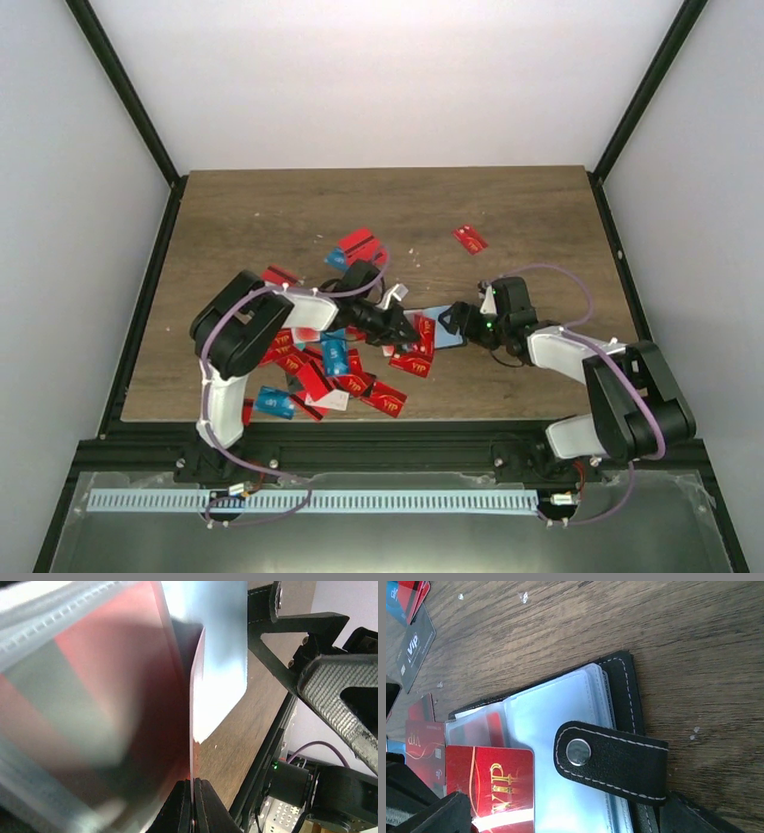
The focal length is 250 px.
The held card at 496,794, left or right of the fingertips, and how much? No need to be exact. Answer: left by 4 centimetres
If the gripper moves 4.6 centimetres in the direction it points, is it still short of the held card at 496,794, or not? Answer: no
